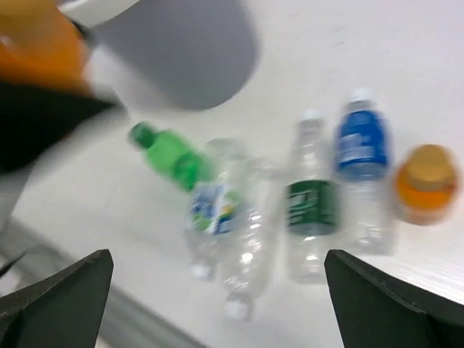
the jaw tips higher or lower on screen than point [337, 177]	lower
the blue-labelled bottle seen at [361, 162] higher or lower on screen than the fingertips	higher
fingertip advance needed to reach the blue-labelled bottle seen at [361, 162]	22.3 cm
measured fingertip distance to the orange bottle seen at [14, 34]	14.4 cm
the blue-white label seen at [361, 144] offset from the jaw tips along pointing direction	24.4 cm
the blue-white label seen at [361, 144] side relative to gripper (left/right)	right
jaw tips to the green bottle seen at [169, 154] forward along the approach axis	29.1 cm
